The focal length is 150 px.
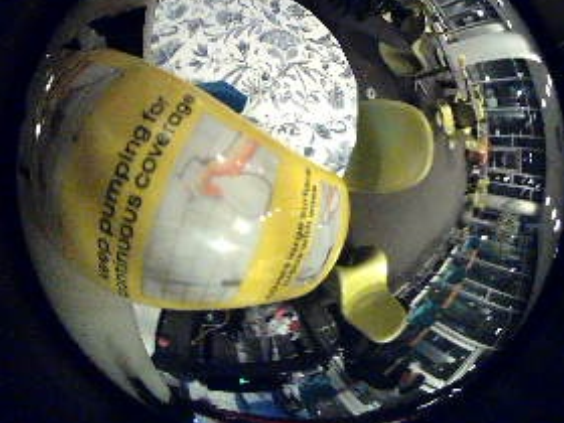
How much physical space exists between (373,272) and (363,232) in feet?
1.924

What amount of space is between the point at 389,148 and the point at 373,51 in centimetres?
175.7

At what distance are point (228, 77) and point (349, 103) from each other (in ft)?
1.198

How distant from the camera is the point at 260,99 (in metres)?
0.309

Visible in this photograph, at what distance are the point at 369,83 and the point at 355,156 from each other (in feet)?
4.060

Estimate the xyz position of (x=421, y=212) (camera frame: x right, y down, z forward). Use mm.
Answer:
(2232, 167, 1900)

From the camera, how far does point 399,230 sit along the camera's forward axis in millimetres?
1831

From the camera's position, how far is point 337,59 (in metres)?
0.304

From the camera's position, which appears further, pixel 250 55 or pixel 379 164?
pixel 379 164

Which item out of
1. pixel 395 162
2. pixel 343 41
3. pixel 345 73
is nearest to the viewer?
pixel 345 73

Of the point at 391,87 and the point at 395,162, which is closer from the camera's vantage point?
the point at 395,162

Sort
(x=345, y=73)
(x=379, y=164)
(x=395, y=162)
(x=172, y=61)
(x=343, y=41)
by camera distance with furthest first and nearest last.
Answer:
1. (x=343, y=41)
2. (x=379, y=164)
3. (x=395, y=162)
4. (x=345, y=73)
5. (x=172, y=61)

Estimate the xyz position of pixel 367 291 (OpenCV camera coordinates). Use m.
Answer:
(0.683, 0.704, 1.127)

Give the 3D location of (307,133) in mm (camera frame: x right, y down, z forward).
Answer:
(67, -203, 363)

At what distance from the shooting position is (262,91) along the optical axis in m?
0.302

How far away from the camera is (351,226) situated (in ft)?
5.101

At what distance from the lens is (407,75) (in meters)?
1.026

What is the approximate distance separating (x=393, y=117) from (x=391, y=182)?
0.309m

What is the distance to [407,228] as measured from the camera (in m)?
1.880

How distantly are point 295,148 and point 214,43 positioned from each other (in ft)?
1.239

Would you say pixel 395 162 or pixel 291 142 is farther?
pixel 395 162

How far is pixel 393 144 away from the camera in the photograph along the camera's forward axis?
55.3 cm

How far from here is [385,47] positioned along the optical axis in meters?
0.890
